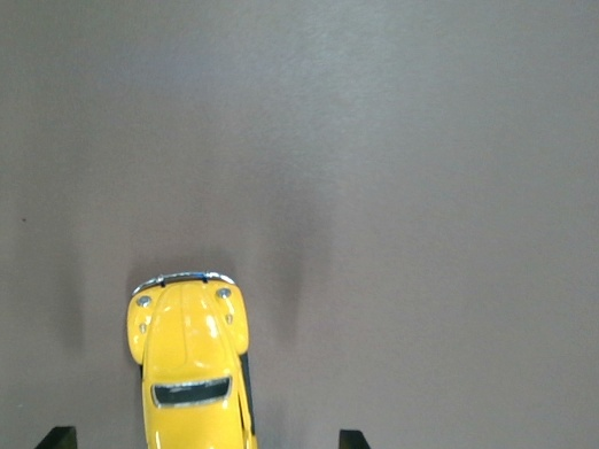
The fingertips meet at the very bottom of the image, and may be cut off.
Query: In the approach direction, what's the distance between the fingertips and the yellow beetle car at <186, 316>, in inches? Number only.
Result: 0.3
